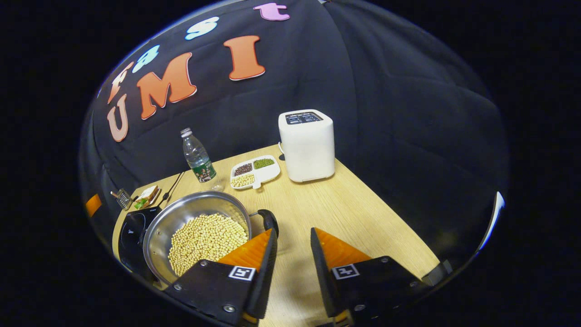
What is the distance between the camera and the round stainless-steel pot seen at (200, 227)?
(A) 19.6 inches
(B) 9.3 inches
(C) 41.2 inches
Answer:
B
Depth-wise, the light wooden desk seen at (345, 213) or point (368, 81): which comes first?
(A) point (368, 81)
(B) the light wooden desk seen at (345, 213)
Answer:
B
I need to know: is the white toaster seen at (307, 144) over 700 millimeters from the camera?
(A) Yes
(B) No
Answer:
B
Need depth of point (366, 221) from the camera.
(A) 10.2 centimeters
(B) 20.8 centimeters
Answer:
B
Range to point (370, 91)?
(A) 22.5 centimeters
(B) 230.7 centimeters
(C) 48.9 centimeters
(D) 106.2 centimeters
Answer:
C
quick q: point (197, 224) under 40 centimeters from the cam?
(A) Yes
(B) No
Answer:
A
